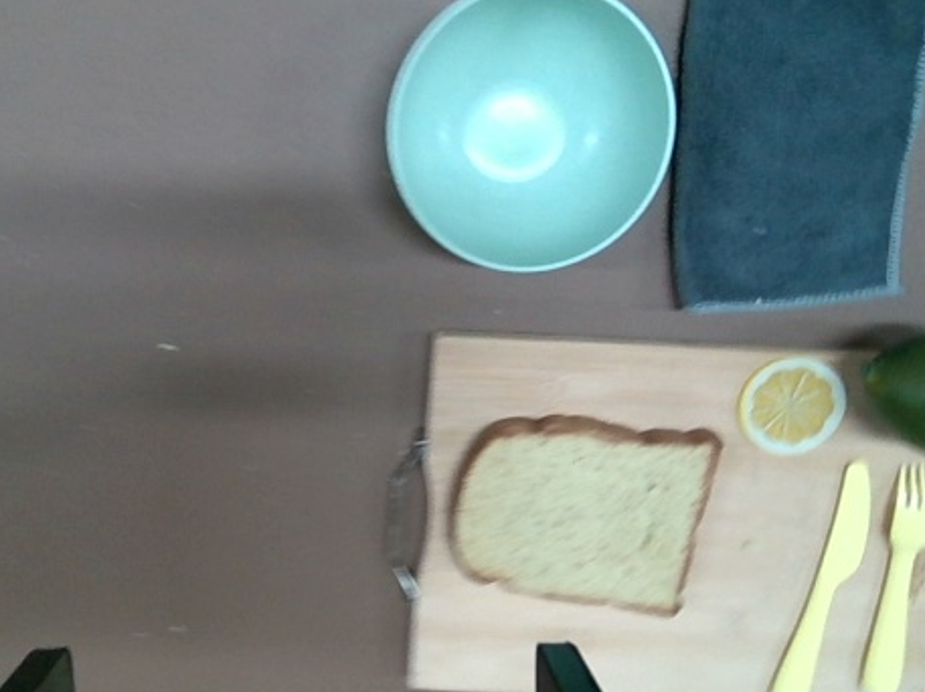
Estimate from the photo: is the blue bowl seen at x=531, y=120 more than 20 cm from the gripper's fingertips in a straight line? Return JSON. -> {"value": true}
The blue bowl seen at x=531, y=120 stays put; if you carried the lemon slice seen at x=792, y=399 there, would you move it right or left across the image? Return JSON. -> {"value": "left"}
On the screen, to get to the blue bowl seen at x=531, y=120, which vertical direction does the lemon slice need to take? Return JSON. -> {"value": "up"}
